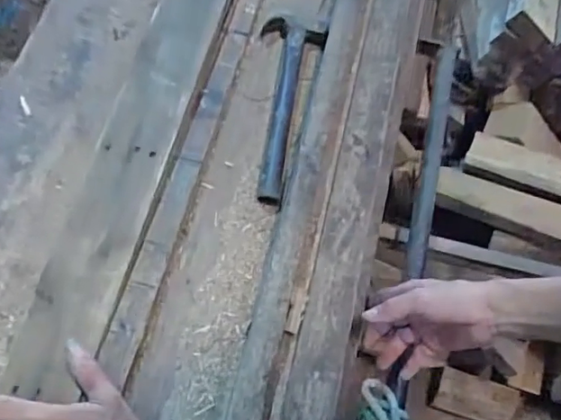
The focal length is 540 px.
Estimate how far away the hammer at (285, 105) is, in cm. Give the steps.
Edge pixels: (311, 21), (260, 202)
Actual size across the line of sight ≈ 22.7 cm
Size in the image = √((311 − 260)² + (202 − 21)²) = 188 px
Depth = focal length × actual size / size in the image = 540 × 22.7 / 188 = 65.2 cm
